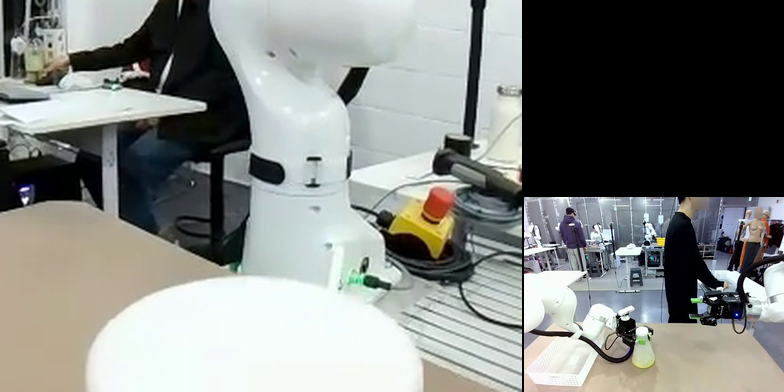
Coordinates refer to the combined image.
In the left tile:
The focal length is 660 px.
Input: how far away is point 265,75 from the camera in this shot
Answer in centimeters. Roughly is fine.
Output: 70 centimeters or so.
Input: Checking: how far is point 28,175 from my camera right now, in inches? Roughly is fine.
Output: Its depth is about 98 inches.
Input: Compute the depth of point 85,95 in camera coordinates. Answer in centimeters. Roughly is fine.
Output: Looks like 210 centimeters.
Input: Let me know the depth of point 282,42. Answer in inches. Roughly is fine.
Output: I'd say 26 inches.
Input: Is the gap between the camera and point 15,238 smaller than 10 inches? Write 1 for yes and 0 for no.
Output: 0
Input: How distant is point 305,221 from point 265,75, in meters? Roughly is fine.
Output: Estimated: 0.16 meters.
